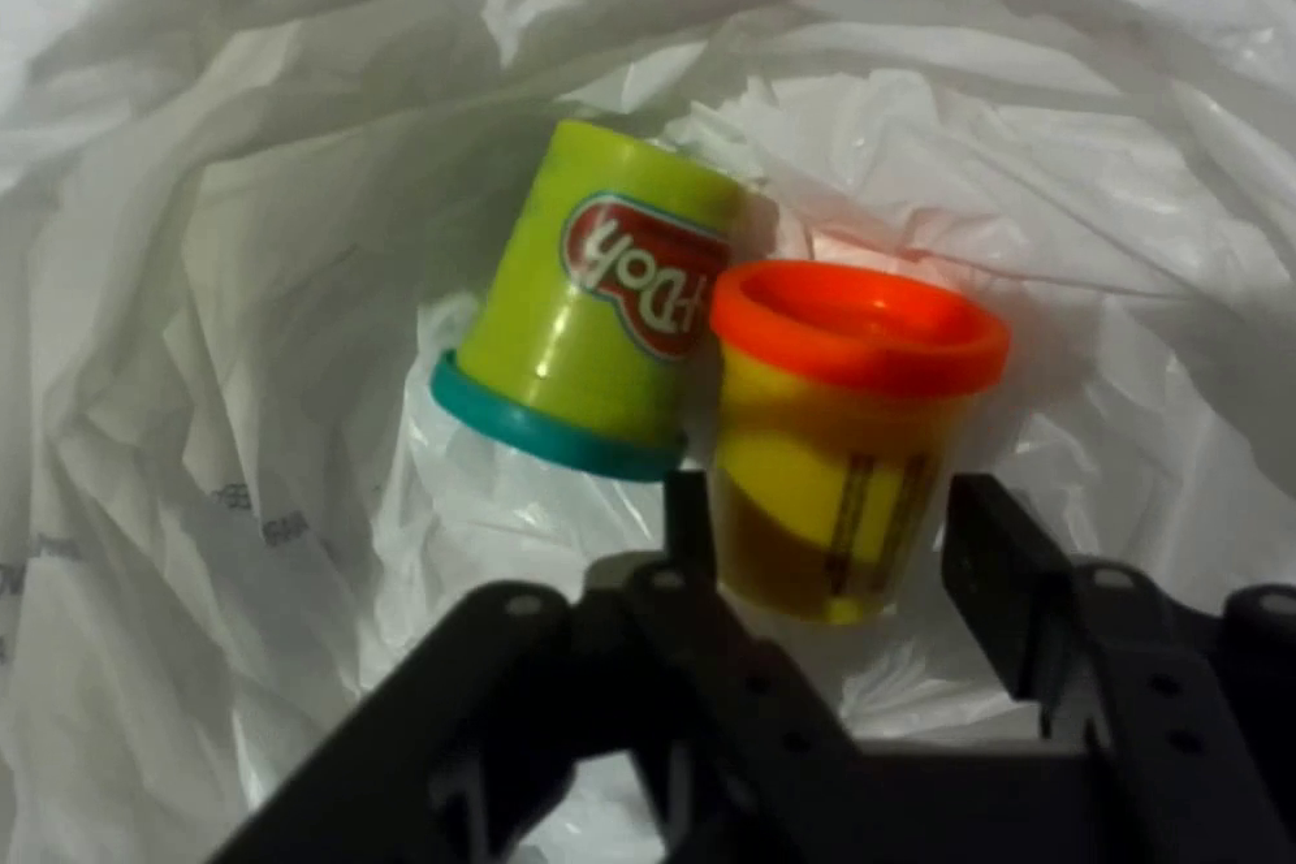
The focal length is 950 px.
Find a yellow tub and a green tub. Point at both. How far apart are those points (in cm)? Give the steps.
Yellow tub: pixel (824, 461), depth ≈ 15.4 cm
Green tub: pixel (577, 306), depth ≈ 16.1 cm
Difference in the image plane ≈ 4.8 cm
Depth difference = 16.1 - 15.4 = 0.7 cm
Total distance = √(difference in the image plane² + depth difference²) = √(4.8² + 0.7²) = 4.9 cm
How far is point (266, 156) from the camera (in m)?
0.154
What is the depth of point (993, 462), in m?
0.190
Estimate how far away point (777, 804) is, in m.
0.078
